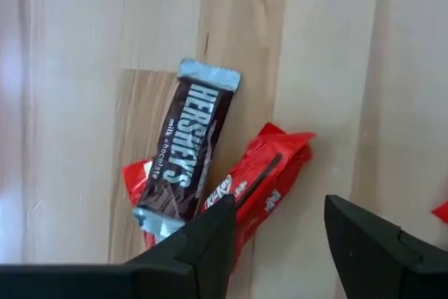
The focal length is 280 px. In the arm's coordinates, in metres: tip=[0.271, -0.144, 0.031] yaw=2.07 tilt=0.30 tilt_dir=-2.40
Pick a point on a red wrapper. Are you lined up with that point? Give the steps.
Red wrapper: at (255, 191)
Spot straight below the gripper: (280, 194)
Offset right in the picture ≈ -0.012 m
Offset up in the picture ≈ 0.002 m
Picture right, in the arm's axes = (cos(yaw), sin(yaw)) = (cos(2.07), sin(2.07)) = (-0.479, 0.878)
Picture up, in the arm's axes = (-sin(yaw), cos(yaw)) = (-0.878, -0.479)
Move = offset right · picture right + offset up · picture up = -0.012 · (-0.479, 0.878) + 0.002 · (-0.878, -0.479) = (0.004, -0.011) m
New position = tip + move = (0.271, -0.144) + (0.004, -0.011) = (0.275, -0.155) m
Length of the move = √(0.004² + (-0.011)²) = 0.012 m
Lined up (within 0.02 m)? 0.012 < 0.02, so yes
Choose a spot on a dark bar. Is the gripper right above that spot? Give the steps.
Dark bar: at (186, 147)
Spot straight below the gripper: (280, 194)
Offset right in the picture ≈ -0.046 m
Offset up in the picture ≈ 0.023 m
Picture right, in the arm's axes = (cos(yaw), sin(yaw)) = (cos(2.07), sin(2.07)) = (-0.479, 0.878)
Picture up, in the arm's axes = (-sin(yaw), cos(yaw)) = (-0.878, -0.479)
Move = offset right · picture right + offset up · picture up = -0.046 · (-0.479, 0.878) + 0.023 · (-0.878, -0.479) = (0.002, -0.051) m
New position = tip + move = (0.271, -0.144) + (0.002, -0.051) = (0.273, -0.195) m
Length of the move = √(0.002² + (-0.051)²) = 0.051 m
Lined up (within 0.02 m)? 0.051 ≥ 0.02, so no
